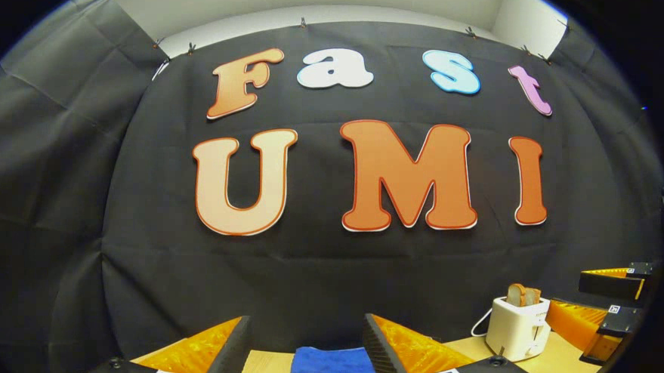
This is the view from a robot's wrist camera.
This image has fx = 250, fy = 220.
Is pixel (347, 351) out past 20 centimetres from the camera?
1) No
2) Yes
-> 2
